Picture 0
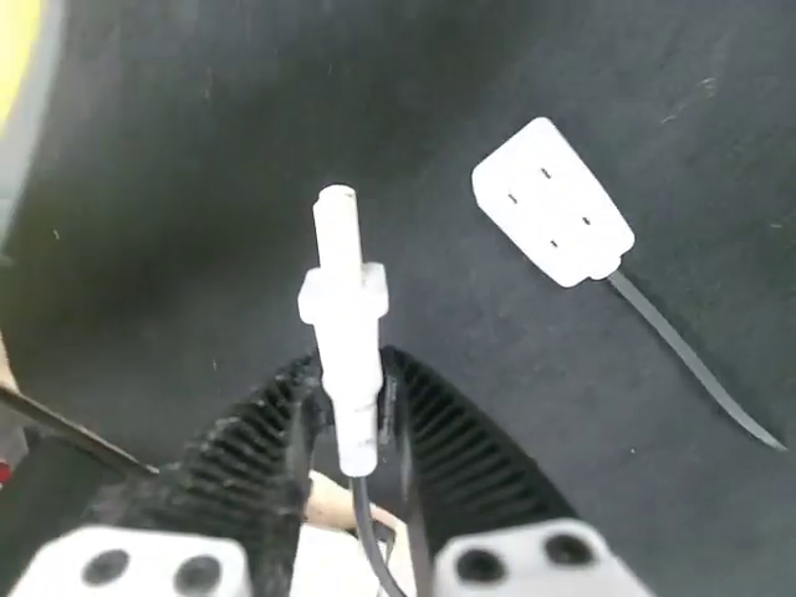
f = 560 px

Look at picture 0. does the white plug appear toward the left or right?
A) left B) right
B
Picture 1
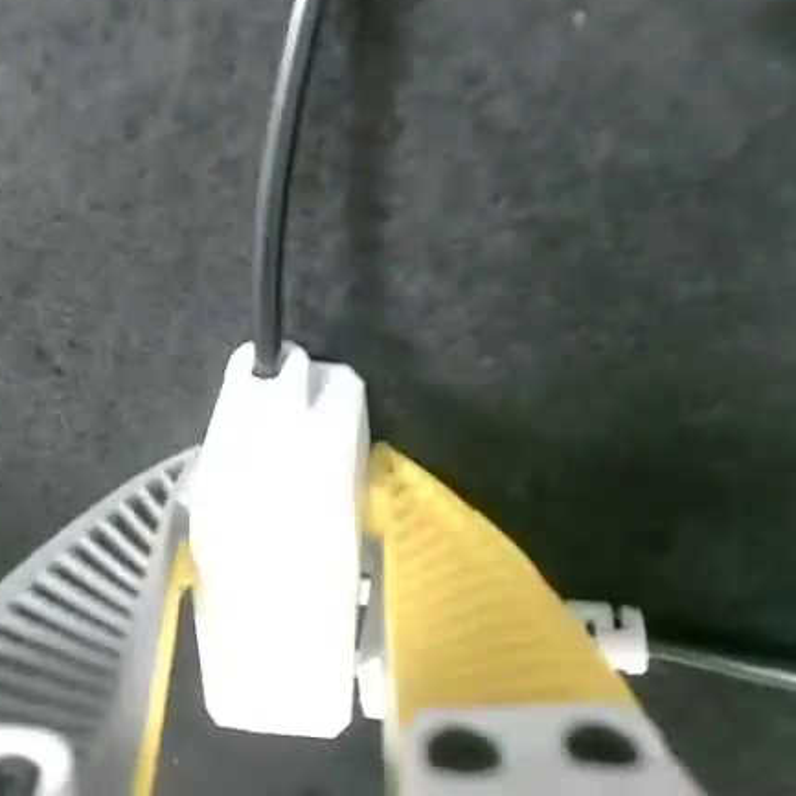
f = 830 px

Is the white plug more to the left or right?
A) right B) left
B
